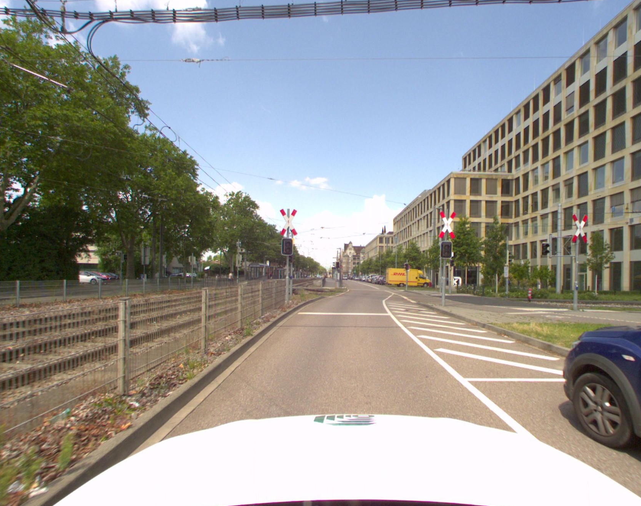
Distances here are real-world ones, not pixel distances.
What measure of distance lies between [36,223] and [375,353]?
3008 centimetres

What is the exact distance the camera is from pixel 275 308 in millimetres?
13912

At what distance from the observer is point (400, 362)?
610 centimetres

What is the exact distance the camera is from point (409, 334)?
29.8 ft

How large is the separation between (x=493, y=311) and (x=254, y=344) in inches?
401

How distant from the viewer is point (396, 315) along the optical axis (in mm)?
13283

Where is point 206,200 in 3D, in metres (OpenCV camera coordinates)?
(-12.27, -5.61, 41.69)

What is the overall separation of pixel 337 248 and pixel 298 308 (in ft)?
102

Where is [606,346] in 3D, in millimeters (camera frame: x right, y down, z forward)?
(2516, 812, 3090)

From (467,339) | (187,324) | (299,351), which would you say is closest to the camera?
(187,324)

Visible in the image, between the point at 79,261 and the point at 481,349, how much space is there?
3516cm

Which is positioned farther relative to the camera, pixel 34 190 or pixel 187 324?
pixel 34 190

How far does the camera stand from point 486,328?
9.95 meters

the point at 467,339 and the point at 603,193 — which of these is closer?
the point at 467,339

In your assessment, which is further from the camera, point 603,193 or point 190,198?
point 603,193

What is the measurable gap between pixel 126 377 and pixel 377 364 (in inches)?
145

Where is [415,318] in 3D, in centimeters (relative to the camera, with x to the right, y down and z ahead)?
(331, 224, 1253)

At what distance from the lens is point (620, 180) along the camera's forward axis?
39.0 meters

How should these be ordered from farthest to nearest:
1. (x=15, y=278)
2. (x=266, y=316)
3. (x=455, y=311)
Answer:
(x=15, y=278), (x=455, y=311), (x=266, y=316)

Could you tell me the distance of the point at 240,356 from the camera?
6.79 metres

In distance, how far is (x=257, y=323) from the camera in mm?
10313

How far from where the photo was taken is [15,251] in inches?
1044

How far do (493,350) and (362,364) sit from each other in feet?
9.36
